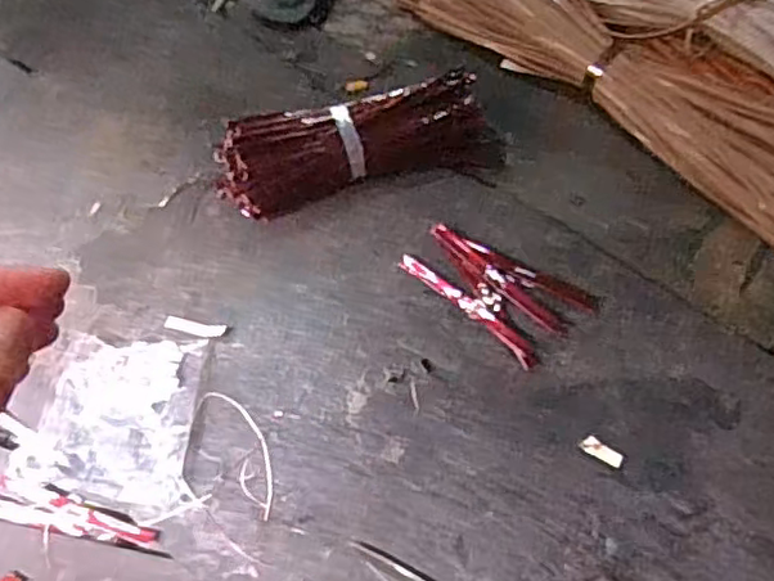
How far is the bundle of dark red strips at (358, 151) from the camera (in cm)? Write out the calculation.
Opposite edges: (217, 185), (488, 124)
Actual size ≈ 26.6 cm
Size in the image = √((488 − 217)² + (185 − 124)²) = 278 px
Focal length ≈ 760 px
Distance = focal length × actual size / size in the image = 760 × 26.6 / 278 = 72.7 cm
